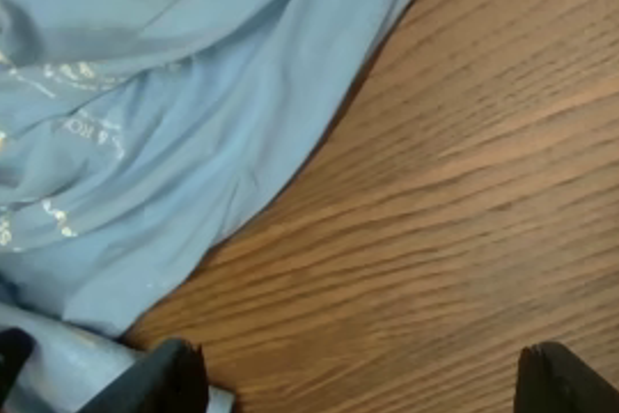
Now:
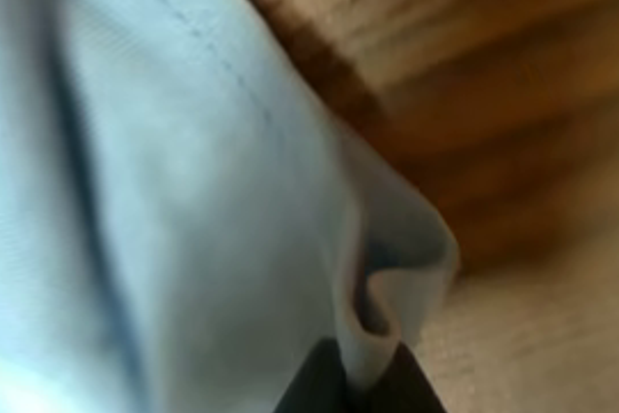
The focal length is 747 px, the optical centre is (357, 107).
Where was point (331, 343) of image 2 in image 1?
on the gripper
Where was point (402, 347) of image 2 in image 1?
on the gripper
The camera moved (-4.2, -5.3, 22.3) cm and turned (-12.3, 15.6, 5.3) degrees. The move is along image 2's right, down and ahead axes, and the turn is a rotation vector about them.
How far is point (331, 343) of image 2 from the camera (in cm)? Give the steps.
Same point in image 1: it moves with the camera, so can't triangulate
Depth ≈ 9.0 cm
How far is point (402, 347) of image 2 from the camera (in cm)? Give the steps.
Same point in image 1: it moves with the camera, so can't triangulate
Depth ≈ 8.8 cm
